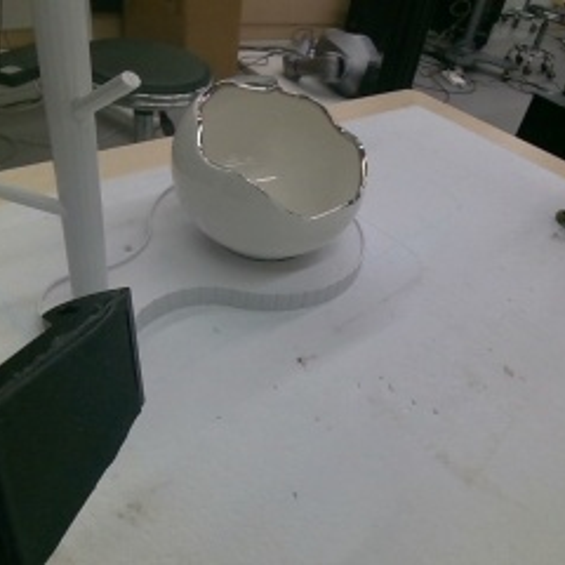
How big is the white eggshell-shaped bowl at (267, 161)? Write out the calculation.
Actual size ~ 12.6 cm
Edges: (174, 137), (356, 207)
Size in pixels = sqrt((356 - 174)**2 + (207 - 137)**2) = 195 px
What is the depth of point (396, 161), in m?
0.591
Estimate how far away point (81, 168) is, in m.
0.244
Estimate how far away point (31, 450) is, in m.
0.058
